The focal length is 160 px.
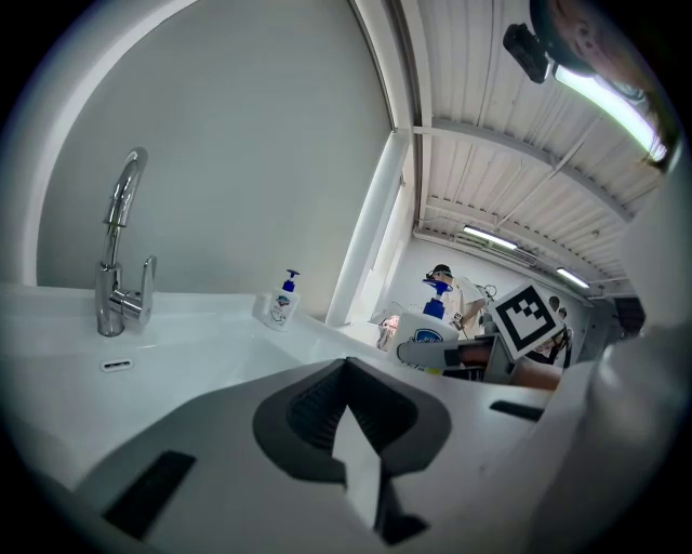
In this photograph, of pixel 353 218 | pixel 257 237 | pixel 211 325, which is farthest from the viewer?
pixel 353 218

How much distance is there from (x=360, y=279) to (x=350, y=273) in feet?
0.335

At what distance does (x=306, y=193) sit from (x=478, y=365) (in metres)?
0.861

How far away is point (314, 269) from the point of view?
103.2 cm

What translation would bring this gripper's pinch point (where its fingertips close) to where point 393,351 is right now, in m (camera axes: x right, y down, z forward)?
(0.057, 0.051, 0.104)

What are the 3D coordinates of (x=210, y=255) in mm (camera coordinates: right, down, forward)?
(-442, -70, 436)

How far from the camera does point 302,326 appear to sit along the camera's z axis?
510 mm

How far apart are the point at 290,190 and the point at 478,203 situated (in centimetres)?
333.4

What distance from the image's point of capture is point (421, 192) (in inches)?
99.68

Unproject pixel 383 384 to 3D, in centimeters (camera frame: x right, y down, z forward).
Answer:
(1.8, 5.3, 7.2)

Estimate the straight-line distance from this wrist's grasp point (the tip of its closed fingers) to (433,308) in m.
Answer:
0.165

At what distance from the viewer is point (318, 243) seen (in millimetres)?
981

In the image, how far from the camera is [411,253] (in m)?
3.747

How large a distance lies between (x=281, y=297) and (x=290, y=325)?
125 millimetres

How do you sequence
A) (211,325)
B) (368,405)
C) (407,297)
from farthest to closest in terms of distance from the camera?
(407,297), (211,325), (368,405)

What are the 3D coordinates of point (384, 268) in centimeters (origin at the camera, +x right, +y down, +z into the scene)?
(57.3, -13.2, 244.2)

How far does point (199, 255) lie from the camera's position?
40.3cm

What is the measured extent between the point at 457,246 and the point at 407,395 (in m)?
4.351

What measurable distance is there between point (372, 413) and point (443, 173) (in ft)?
10.036

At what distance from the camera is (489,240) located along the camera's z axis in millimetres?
3094

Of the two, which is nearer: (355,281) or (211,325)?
(211,325)

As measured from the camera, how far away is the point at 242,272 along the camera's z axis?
575 mm

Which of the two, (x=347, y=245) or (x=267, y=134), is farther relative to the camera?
(x=347, y=245)

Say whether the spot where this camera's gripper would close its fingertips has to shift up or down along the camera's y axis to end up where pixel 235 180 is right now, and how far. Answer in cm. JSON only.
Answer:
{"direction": "up", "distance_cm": 36.7}

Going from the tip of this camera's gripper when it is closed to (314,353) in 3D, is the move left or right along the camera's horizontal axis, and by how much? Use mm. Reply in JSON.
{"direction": "left", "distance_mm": 91}

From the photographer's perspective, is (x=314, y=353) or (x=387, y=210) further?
(x=387, y=210)

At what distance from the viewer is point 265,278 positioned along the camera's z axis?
27.37 inches
